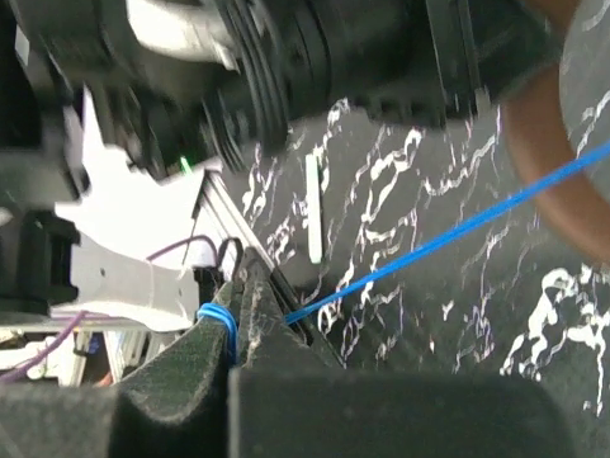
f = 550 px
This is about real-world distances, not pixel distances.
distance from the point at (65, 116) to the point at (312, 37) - 0.084 m
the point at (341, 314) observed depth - 0.575 m
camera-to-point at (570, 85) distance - 0.382 m
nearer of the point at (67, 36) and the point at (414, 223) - the point at (67, 36)
